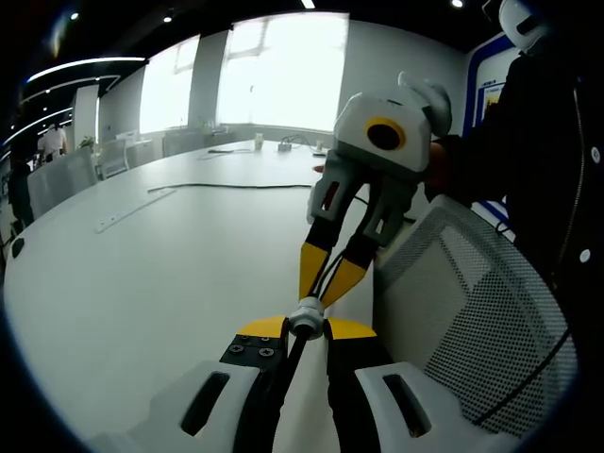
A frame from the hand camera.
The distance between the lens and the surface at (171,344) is 15.4 cm.
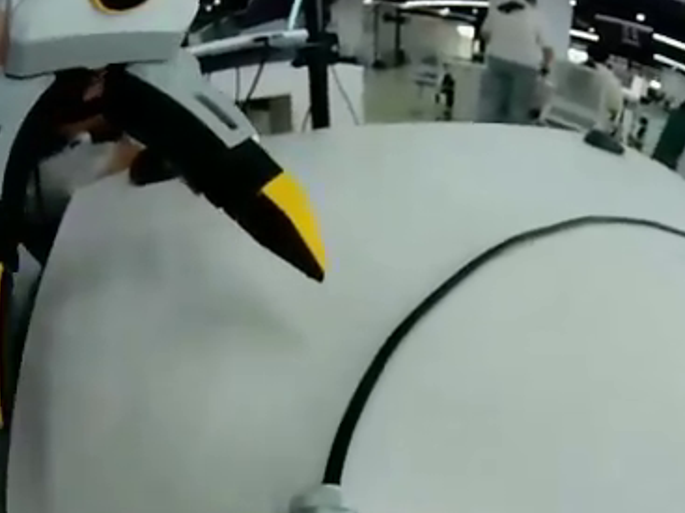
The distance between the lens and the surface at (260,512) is 11.4 cm.
